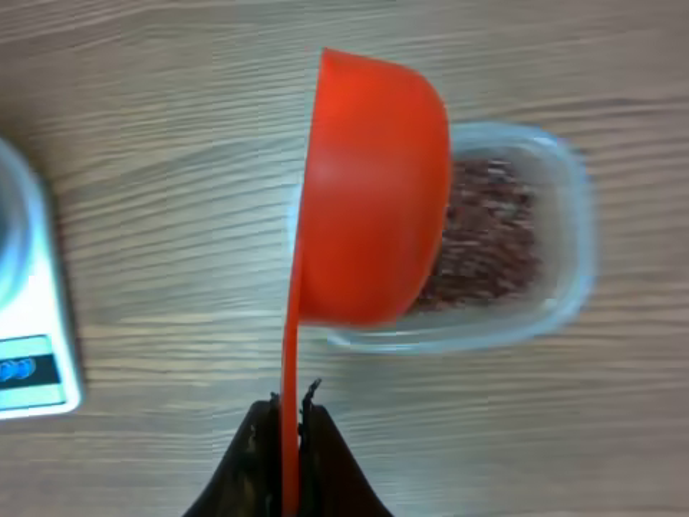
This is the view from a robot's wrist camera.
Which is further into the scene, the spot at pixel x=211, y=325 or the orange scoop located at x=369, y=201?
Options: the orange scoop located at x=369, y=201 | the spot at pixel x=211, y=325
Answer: the spot at pixel x=211, y=325
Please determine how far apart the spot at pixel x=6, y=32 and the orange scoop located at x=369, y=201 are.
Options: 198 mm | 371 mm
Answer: 371 mm
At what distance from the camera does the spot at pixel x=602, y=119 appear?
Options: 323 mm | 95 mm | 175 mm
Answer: 323 mm
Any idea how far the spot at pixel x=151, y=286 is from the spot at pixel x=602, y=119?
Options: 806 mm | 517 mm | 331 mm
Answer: 331 mm
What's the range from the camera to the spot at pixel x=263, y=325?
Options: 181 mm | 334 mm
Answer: 334 mm
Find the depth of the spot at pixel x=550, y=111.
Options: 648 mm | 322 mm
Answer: 322 mm
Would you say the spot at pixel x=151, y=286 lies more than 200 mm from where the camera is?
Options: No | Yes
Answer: Yes
